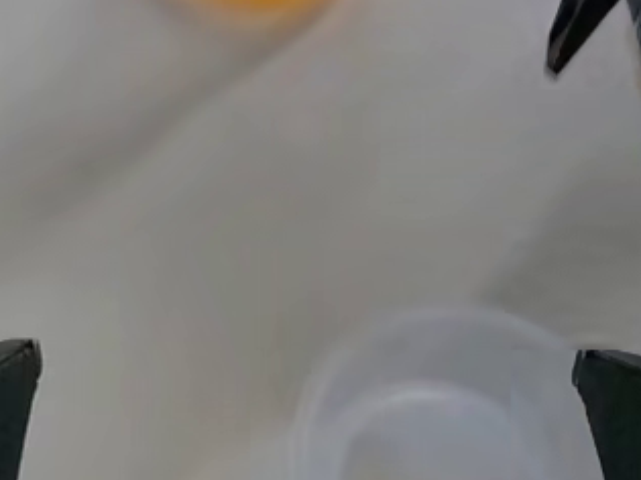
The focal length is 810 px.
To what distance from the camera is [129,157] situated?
32.1 centimetres

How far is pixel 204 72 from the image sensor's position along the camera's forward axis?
0.347 m

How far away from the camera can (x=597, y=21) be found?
0.753 feet

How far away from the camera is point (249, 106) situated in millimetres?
343

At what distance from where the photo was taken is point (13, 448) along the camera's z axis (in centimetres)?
8.9

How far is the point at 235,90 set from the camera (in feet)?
1.133

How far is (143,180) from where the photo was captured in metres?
0.318
